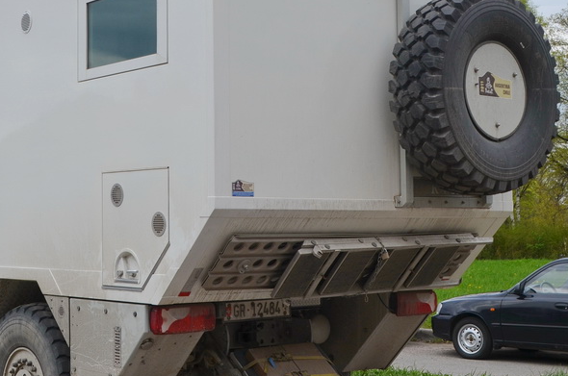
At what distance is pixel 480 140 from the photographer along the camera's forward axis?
6.22 metres

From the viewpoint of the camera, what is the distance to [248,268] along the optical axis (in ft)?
19.6

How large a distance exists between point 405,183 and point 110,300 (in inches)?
77.2

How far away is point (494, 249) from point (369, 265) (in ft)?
110

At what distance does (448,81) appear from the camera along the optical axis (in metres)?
6.03

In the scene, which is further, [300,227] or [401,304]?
[401,304]

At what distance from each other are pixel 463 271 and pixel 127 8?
3177mm

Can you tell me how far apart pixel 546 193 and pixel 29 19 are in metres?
42.2

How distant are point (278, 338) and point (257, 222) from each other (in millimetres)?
1419

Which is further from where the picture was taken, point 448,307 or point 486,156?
point 448,307

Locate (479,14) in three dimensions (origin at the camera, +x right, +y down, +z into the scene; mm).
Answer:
(1176, -1049, 6243)

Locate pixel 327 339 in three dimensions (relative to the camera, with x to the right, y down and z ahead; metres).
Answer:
(0.31, 1.12, 7.61)

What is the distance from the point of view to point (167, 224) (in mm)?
5701

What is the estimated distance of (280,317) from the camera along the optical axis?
22.1ft

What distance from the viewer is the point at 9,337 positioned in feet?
22.3

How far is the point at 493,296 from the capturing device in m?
13.5

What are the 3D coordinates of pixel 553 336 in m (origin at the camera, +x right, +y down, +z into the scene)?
(3.24, 1.79, 12.83)

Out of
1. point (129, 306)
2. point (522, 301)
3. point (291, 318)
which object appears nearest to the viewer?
point (129, 306)

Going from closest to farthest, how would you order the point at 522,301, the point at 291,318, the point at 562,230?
1. the point at 291,318
2. the point at 522,301
3. the point at 562,230

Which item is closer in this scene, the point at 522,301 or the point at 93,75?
the point at 93,75

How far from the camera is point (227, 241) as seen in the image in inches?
223

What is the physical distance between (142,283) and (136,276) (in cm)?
9

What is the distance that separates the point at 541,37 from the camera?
6746 mm
